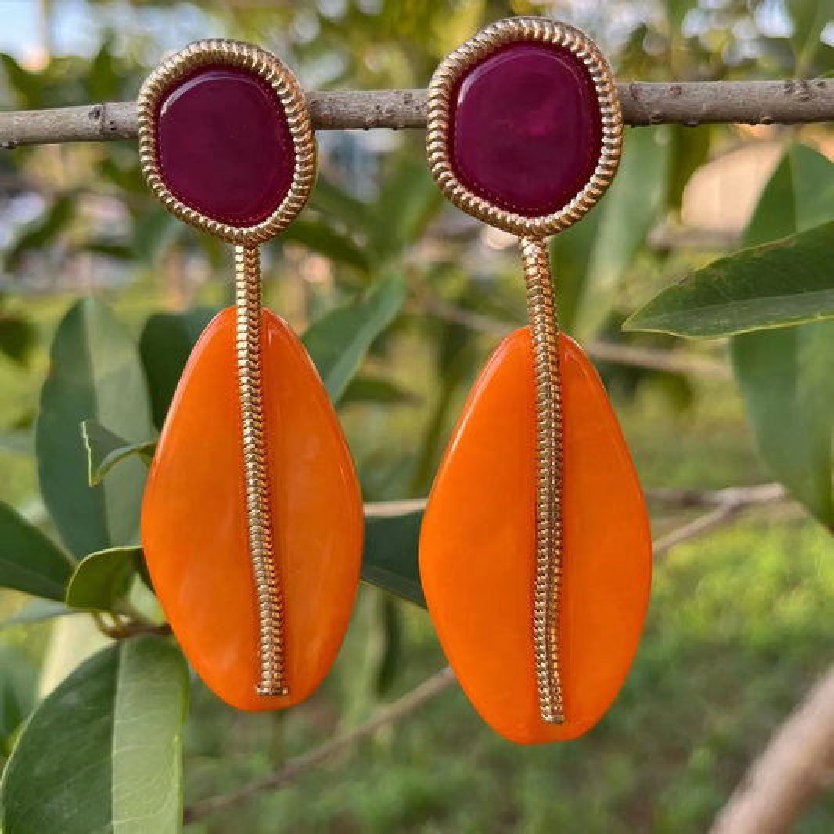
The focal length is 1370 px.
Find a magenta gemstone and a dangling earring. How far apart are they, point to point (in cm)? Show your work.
Magenta gemstone: at (526, 129), depth ~ 15.7 cm
Dangling earring: at (532, 406), depth ~ 16.3 cm
Difference across the image ~ 3.2 cm
Depth difference = 16.3 - 15.7 = 0.6 cm
Straight-line distance = sqrt(difference across the image**2 + depth difference**2) = sqrt(3.2**2 + 0.6**2) = 3.3 cm
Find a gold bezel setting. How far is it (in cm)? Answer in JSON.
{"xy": [445, 107], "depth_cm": 15.6}
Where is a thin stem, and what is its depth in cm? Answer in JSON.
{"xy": [545, 474], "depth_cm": 16.3}
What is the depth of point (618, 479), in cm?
16.5
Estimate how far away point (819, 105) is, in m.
0.148
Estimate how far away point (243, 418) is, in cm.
16.6
